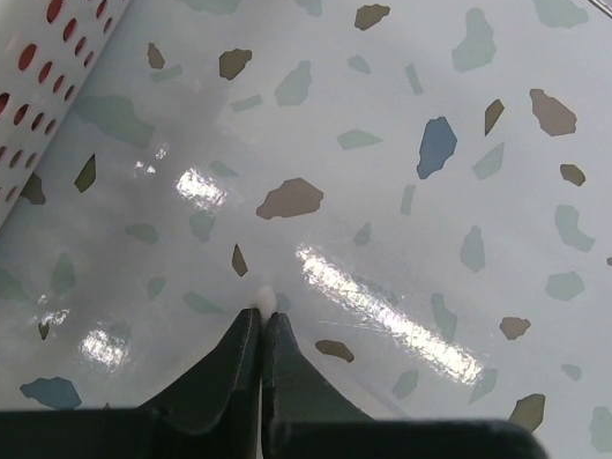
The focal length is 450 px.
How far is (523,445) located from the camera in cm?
3.2

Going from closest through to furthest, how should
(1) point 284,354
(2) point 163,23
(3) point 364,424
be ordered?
(3) point 364,424 → (1) point 284,354 → (2) point 163,23

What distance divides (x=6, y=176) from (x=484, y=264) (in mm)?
151

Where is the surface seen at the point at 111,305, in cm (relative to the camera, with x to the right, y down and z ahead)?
(-6.5, 2.6, 14.7)

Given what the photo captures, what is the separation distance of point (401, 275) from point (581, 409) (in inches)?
3.34

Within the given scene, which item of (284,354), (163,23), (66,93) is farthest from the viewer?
(163,23)

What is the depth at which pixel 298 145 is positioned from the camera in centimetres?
15.3

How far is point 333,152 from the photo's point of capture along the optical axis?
0.506ft

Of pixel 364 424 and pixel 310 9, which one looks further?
pixel 310 9

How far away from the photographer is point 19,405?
0.474 ft

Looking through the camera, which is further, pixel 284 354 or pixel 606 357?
pixel 606 357

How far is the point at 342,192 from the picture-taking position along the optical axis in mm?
155

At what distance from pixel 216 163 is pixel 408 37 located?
0.256 ft

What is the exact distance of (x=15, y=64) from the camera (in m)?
0.087

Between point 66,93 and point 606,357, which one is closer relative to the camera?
point 66,93

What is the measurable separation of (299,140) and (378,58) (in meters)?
0.039

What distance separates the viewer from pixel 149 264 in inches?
5.84

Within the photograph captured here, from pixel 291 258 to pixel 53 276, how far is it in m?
0.080

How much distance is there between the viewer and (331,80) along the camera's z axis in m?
0.154

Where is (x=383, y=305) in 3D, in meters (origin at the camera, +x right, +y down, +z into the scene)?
(0.027, 0.027, 0.157)

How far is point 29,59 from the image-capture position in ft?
0.301

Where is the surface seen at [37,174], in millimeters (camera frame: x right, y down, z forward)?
(-88, -18, 144)

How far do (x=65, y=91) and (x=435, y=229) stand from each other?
0.123 metres
